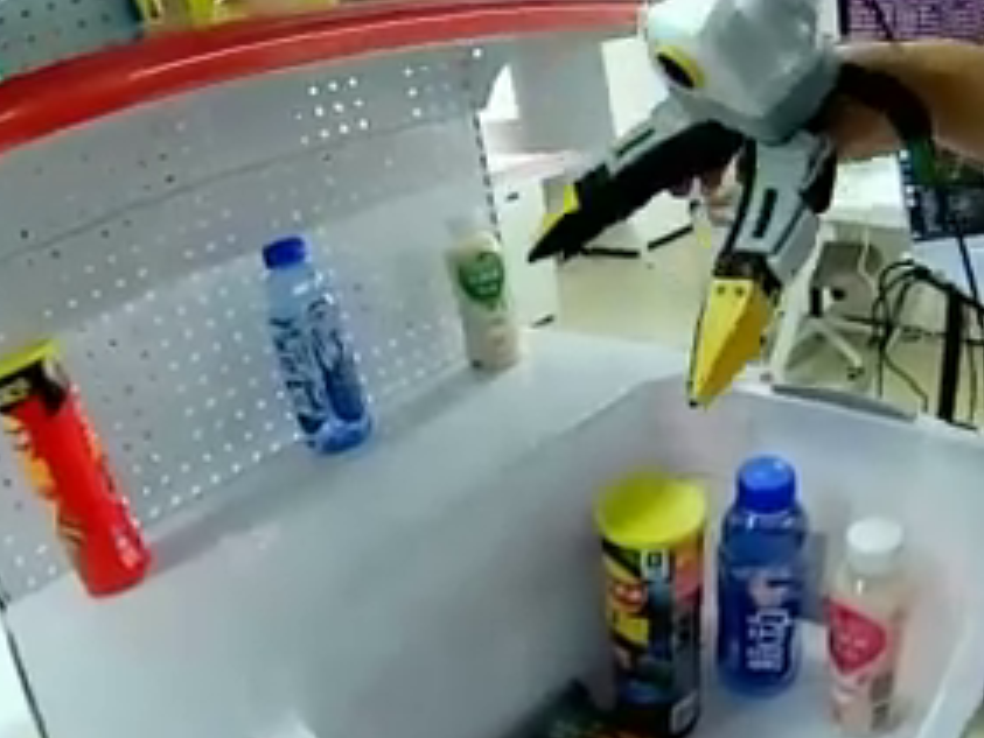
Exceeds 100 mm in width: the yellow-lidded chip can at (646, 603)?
No

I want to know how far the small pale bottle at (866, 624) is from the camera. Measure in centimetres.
43.6 cm

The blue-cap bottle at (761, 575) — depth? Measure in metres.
0.476 m

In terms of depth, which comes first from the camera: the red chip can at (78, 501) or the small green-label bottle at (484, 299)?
The red chip can

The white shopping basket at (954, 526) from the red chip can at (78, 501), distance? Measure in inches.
25.1 in

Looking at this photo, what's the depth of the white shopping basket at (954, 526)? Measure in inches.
16.7 in

